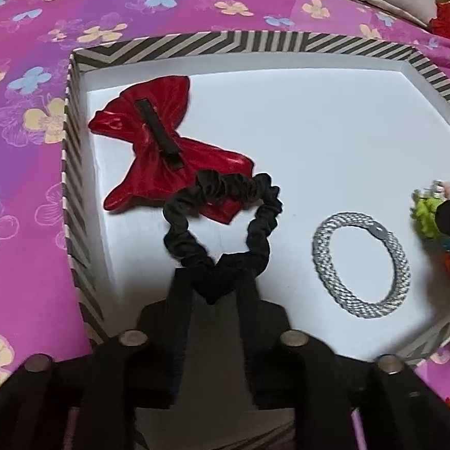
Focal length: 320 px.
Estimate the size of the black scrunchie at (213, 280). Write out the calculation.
Actual size: about 5.2 cm
Edges: (195, 179), (261, 273)
Size in pixels = sqrt((261 - 195)^2 + (273 - 179)^2) = 115 px
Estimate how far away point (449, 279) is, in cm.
15.2
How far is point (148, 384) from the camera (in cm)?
6.6
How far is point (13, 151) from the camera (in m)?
0.17
